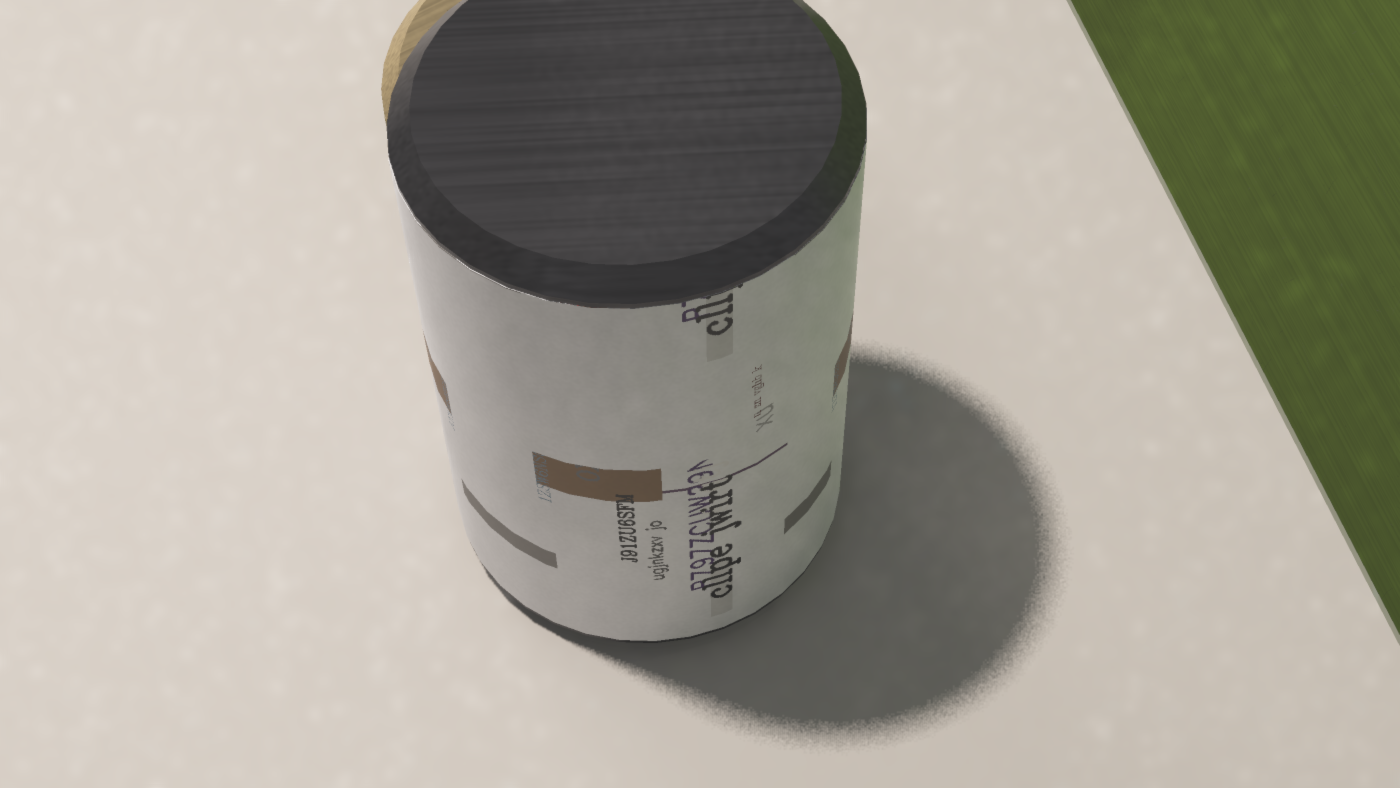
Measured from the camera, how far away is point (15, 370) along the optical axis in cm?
42.7

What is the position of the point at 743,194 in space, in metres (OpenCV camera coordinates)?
(0.006, -0.029, 0.307)

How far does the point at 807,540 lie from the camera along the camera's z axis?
0.383 meters

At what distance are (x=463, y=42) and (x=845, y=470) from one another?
12.8 centimetres

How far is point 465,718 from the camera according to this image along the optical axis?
0.380m

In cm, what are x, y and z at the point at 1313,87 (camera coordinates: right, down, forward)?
(32.8, -16.4, 111.7)

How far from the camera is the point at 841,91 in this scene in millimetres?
319

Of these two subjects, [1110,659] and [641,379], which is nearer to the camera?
[641,379]

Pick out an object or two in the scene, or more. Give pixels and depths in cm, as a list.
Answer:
- can (636, 295): 30.0 cm

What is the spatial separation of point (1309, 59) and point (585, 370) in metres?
0.887

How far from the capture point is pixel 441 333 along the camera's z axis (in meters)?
0.332

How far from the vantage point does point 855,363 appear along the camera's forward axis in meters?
0.425

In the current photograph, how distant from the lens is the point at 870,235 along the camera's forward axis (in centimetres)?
44.4

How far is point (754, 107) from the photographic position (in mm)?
317

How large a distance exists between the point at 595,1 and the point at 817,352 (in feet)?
0.216

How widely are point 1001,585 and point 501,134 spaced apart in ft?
0.460

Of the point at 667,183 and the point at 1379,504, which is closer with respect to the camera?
the point at 667,183

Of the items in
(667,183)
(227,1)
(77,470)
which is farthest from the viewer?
(227,1)
